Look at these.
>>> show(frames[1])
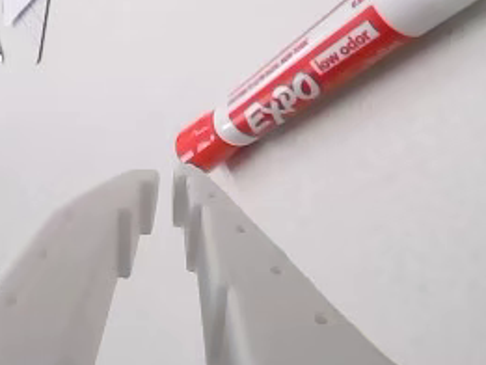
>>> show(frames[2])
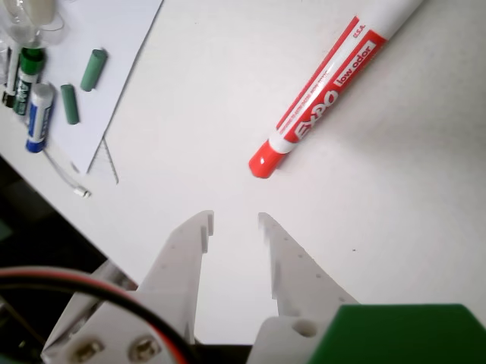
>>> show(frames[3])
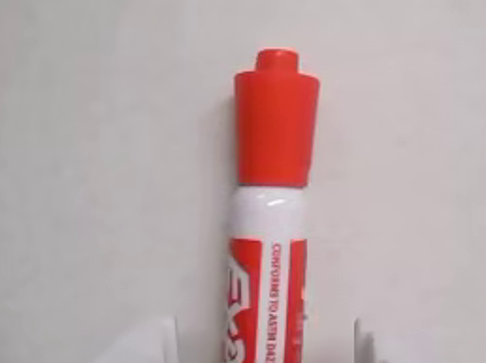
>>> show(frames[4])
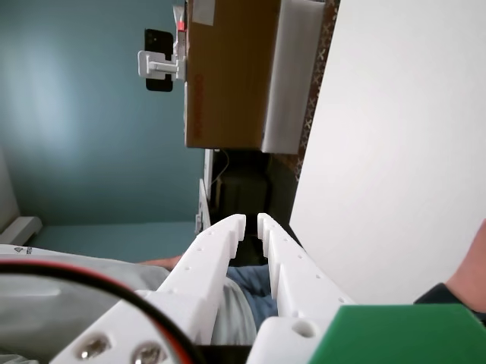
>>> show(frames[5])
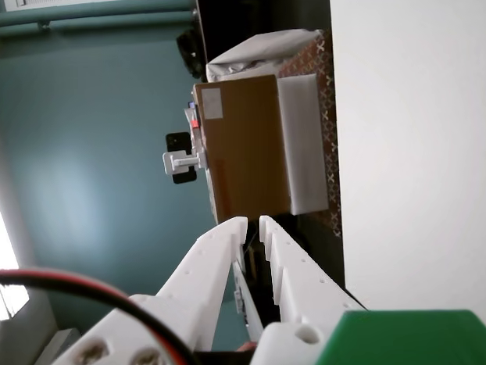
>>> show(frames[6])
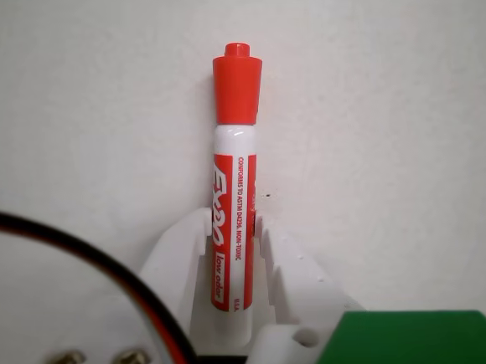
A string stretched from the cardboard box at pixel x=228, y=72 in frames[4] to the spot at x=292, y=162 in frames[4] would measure forty centimetres.
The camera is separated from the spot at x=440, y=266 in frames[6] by fifteen centimetres.
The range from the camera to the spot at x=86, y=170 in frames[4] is three hundred five centimetres.
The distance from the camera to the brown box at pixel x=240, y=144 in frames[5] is eighty-seven centimetres.
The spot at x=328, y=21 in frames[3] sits sixteen centimetres from the camera.
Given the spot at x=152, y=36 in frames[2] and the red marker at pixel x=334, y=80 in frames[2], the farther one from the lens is the spot at x=152, y=36 in frames[2].
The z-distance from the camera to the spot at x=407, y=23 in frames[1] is fifteen centimetres.
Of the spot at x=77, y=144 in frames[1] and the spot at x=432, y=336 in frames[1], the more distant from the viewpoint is the spot at x=77, y=144 in frames[1].
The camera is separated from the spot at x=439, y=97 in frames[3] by sixteen centimetres.
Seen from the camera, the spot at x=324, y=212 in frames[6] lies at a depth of fifteen centimetres.
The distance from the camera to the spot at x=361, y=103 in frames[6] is fourteen centimetres.
